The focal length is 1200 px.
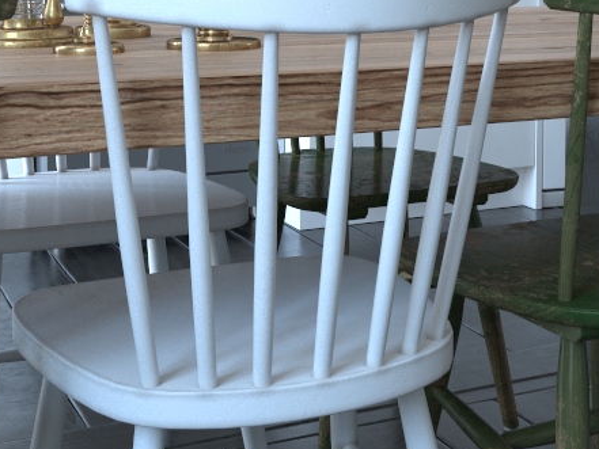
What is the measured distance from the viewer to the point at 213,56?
1331 mm

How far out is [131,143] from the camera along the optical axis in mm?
1074

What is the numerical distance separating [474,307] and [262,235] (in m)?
1.84

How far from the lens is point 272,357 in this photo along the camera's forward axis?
111 cm

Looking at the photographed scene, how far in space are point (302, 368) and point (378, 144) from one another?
1217 mm

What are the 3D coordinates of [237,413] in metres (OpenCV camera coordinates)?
(-0.05, 0.16, 1.11)

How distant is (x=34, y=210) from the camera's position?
185cm

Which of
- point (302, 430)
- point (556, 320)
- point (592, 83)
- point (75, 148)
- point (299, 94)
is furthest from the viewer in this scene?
point (302, 430)

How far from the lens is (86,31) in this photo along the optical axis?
139cm

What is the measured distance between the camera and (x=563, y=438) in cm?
137

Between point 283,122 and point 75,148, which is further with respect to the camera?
point 283,122

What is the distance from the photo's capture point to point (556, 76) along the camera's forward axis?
4.04ft

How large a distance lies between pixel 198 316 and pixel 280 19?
278 millimetres

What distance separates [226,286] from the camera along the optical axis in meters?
1.43

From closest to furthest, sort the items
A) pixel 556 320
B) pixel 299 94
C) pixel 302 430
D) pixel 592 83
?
pixel 299 94, pixel 592 83, pixel 556 320, pixel 302 430

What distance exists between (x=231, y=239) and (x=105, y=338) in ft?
7.42

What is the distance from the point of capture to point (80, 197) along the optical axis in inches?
76.4

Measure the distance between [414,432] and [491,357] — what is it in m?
0.86

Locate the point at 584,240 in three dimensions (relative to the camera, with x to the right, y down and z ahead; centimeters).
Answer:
(38, 2, 161)

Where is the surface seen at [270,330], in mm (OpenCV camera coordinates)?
(-24, 92, 1094)

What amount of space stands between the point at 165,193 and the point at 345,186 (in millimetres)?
943

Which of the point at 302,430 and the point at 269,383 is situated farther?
the point at 302,430

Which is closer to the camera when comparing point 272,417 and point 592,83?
point 272,417
